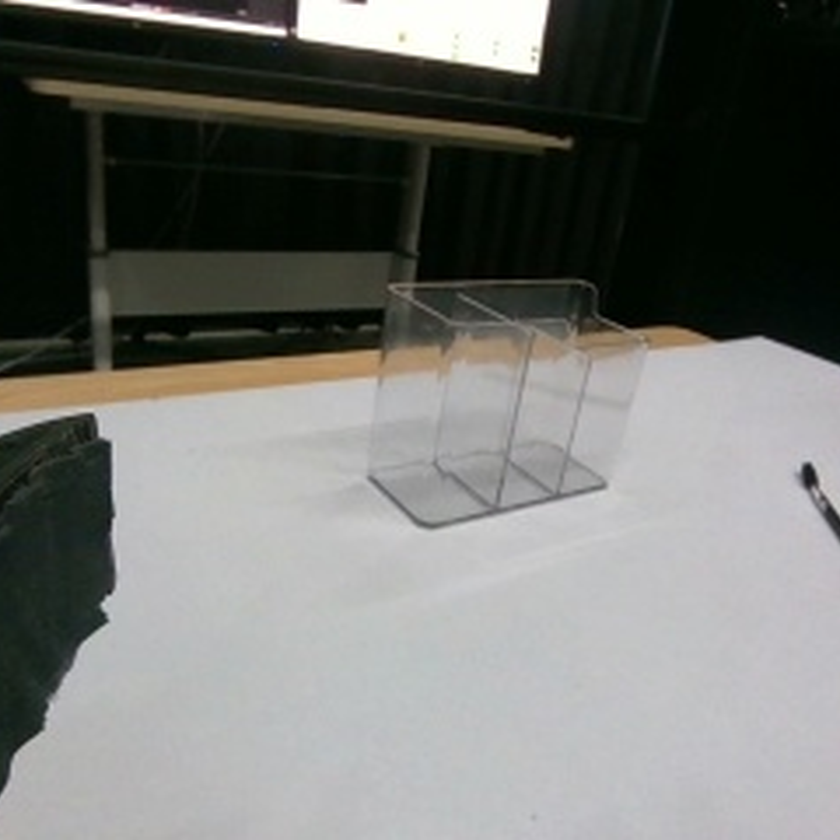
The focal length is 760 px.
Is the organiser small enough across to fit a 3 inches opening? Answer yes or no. No
